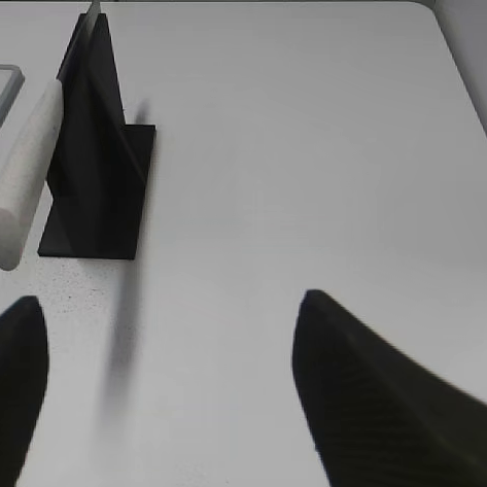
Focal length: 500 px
The black stand @ x=101, y=159 — left of the gripper or not?
[a] No
[b] Yes
[b]
How far should the end effector advance along its axis to be level with the black stand @ x=101, y=159?
[a] 284 mm
[b] 1262 mm
[c] 598 mm
[a]
